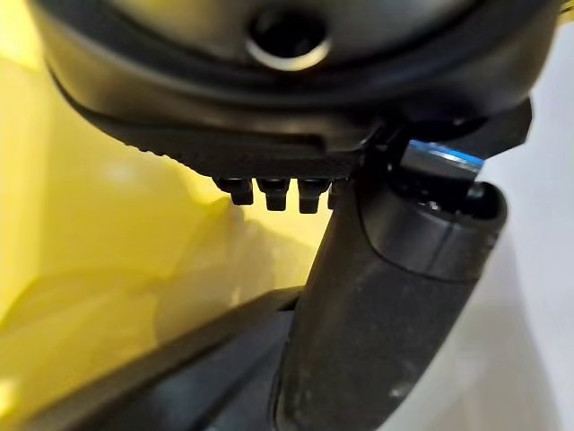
* **camera-nearest of the spot at pixel <300, 400> and the spot at pixel <143, 303>:** spot at pixel <300, 400>
* **less depth (the spot at pixel <222, 130> vs the spot at pixel <144, 312>):** spot at pixel <222, 130>
* **the spot at pixel <412, 302> camera depth (m):** 0.058
